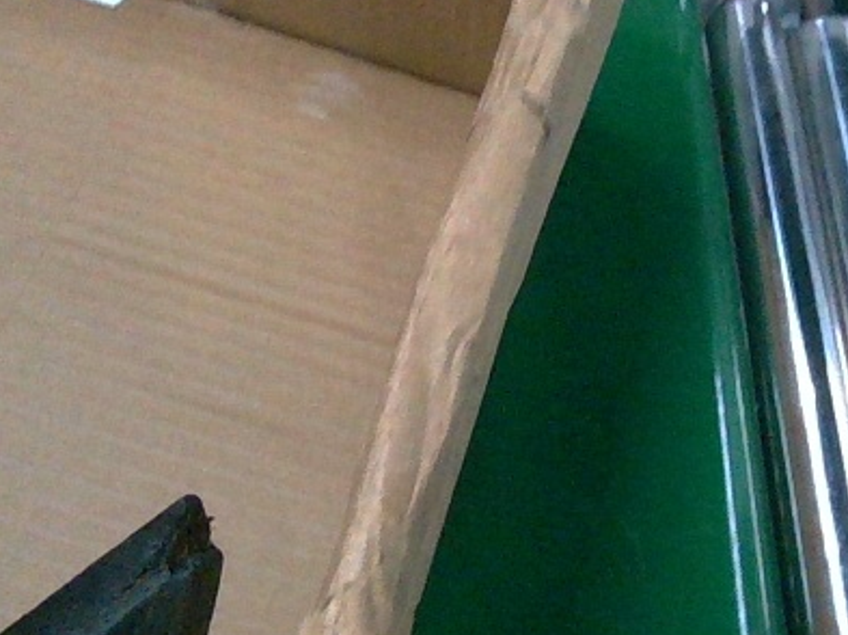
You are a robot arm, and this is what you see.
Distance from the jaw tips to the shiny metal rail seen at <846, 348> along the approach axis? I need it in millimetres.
199

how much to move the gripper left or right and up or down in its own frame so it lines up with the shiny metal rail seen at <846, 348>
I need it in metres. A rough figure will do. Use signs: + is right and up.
+0.12, -0.09

